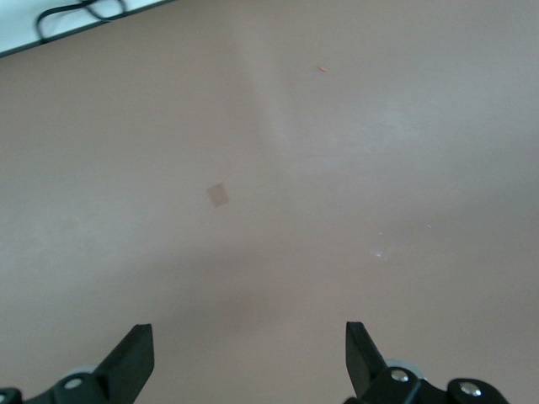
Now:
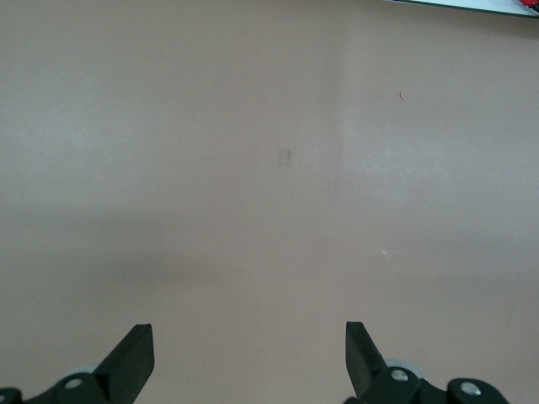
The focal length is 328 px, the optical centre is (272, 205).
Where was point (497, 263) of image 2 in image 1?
[523, 212]
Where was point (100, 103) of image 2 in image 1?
[3, 217]
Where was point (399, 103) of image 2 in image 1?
[323, 78]
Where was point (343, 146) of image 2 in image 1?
[278, 154]
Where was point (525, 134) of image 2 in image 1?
[491, 47]
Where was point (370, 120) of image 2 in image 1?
[298, 112]
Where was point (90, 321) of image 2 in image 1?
out of view
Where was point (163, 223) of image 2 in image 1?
[119, 318]
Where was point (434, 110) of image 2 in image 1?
[368, 68]
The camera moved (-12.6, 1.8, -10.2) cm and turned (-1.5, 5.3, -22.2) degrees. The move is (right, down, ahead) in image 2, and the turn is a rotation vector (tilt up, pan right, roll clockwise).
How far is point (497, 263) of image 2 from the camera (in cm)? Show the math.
In image 1: (523, 212)
Lens distortion: small
Without the rotation = (523, 212) rotated by (1.5, -5.3, 22.2) degrees = (460, 286)
Shift in x = 460 - 497 = -37 px
Pixels from centre = 460 - 272 = 188 px
Depth = (focal length × move right - pixels from centre × move ahead) / shift = (328 × (-12.6) - 188 × (-10.2)) / (-37) = (-4132.8 - (-1917.6)) / (-37) = -2215.2 / (-37) = 59.9 cm
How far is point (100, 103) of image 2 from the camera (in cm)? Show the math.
In image 1: (3, 217)
Lens distortion: small
Without the rotation = (3, 217) rotated by (1.5, -5.3, 22.2) degrees = (-34, 91)
Shift in x = -34 - 100 = -134 px
Pixels from centre = -34 - 272 = -306 px
Depth = (focal length × move right - pixels from centre × move ahead) / shift = (328 × (-12.6) - (-306) × (-10.2)) / (-134) = (-4132.8 - 3121.2) / (-134) = -7254 / (-134) = 54.1 cm
